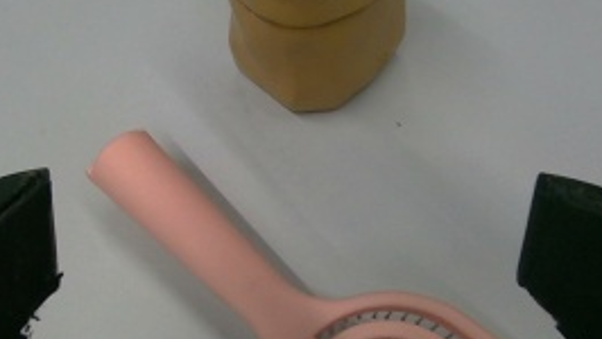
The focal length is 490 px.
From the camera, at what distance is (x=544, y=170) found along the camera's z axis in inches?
8.86

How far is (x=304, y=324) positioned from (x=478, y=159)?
0.113 metres

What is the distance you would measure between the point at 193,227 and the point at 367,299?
0.212 ft

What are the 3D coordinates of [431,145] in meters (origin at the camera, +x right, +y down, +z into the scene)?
(0.057, -0.011, 0.230)

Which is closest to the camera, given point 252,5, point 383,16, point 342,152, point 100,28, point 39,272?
point 39,272

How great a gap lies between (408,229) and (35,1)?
0.254 meters

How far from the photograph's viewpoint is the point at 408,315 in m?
0.162

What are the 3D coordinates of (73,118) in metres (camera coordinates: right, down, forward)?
(-0.116, -0.026, 0.237)

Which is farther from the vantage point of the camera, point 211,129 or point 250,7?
point 211,129

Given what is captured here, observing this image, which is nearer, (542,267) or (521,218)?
(542,267)

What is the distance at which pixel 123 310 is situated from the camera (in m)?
0.191

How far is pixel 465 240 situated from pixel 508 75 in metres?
0.092

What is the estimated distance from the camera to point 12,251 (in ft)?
0.233

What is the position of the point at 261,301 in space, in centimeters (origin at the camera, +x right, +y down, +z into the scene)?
(-1.4, 4.5, 16.7)

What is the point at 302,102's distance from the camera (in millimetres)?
228

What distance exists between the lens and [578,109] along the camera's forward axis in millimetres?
241

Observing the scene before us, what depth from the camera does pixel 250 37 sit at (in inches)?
8.17

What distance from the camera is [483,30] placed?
26.5cm

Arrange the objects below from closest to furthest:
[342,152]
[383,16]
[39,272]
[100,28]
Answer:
[39,272] → [383,16] → [342,152] → [100,28]

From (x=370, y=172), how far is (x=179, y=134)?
91 mm

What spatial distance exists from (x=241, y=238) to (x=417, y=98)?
0.384 ft

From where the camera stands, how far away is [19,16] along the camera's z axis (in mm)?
273

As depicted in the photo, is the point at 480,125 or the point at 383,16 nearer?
the point at 383,16
